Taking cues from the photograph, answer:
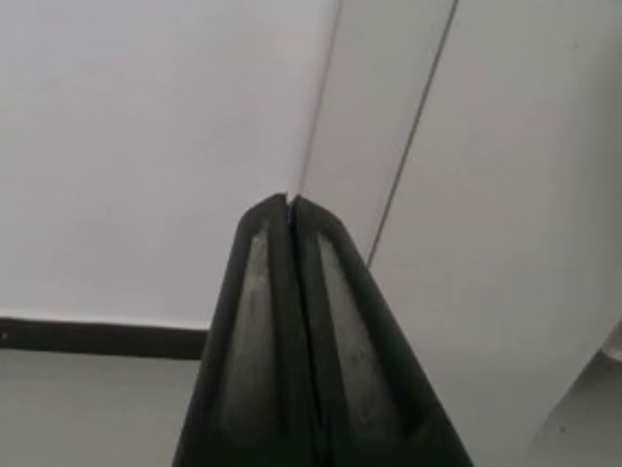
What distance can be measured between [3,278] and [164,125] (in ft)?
1.080

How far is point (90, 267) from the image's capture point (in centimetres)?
89.5

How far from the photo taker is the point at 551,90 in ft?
1.456

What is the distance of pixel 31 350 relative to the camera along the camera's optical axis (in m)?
0.976

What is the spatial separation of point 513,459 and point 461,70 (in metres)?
0.515

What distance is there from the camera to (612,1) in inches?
16.04

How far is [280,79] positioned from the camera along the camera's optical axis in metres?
0.734

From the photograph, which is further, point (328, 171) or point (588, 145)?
point (328, 171)

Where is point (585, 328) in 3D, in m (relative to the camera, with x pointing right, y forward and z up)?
(0.229, 0.629, -0.080)

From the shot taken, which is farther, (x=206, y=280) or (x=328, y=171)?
(x=206, y=280)

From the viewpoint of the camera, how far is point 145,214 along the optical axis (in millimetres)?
842

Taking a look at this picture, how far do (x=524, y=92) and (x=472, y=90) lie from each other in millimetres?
33

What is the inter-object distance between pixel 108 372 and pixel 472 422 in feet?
1.688

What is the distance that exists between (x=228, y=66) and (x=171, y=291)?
0.344m

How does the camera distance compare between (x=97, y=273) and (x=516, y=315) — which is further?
(x=97, y=273)

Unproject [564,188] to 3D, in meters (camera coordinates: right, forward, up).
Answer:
(0.168, 0.504, 0.030)

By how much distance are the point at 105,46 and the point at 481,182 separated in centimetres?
40.1

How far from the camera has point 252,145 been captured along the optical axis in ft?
2.579

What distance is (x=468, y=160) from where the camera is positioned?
47.3 cm

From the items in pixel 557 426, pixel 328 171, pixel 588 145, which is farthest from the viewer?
pixel 557 426

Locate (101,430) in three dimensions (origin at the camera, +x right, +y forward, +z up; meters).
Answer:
(-0.281, 0.922, -0.263)

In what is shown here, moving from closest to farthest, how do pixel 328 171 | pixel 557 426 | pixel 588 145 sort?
pixel 588 145 < pixel 328 171 < pixel 557 426

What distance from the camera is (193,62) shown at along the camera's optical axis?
710 mm
